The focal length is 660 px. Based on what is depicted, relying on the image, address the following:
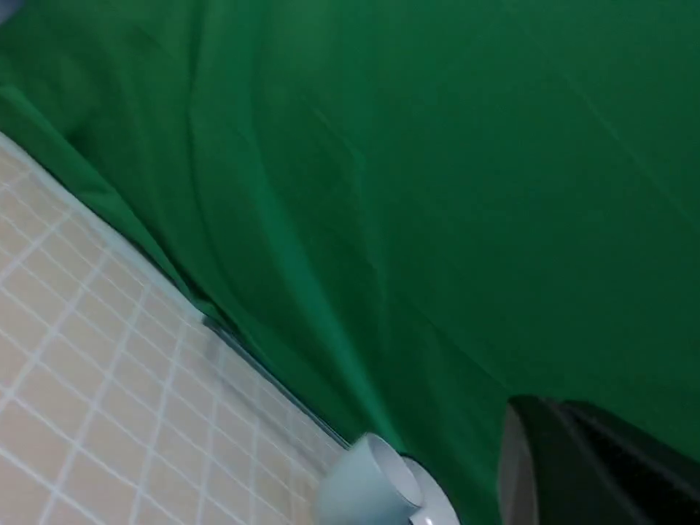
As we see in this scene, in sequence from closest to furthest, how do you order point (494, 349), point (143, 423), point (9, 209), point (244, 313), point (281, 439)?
point (143, 423)
point (9, 209)
point (281, 439)
point (244, 313)
point (494, 349)

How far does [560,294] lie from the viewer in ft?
2.329

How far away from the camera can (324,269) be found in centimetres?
67.3

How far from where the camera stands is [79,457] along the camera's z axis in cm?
35.8

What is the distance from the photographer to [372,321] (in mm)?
696

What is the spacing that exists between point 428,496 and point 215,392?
250 millimetres

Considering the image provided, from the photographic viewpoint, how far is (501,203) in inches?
26.42

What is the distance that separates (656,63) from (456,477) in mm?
484

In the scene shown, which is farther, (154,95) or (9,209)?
(154,95)

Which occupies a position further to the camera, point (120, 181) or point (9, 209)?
point (120, 181)

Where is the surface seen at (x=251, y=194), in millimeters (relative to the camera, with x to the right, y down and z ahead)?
(-95, -66, 633)

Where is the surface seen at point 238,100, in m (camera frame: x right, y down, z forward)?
(-0.104, -0.152, 0.613)

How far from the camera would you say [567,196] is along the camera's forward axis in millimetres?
675

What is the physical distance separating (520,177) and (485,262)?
0.304 feet

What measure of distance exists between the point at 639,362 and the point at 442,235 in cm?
27.0

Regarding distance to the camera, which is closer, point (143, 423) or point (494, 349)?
point (143, 423)

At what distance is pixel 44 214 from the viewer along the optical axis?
0.520m

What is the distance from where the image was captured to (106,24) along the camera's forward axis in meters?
0.582

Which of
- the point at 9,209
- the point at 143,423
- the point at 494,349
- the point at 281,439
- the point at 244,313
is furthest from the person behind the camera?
the point at 494,349

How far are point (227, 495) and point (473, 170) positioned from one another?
38.4 cm

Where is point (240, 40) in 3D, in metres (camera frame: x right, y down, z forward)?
(-0.099, -0.201, 0.596)

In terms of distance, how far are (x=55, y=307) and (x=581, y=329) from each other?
0.533m

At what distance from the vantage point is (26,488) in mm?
313
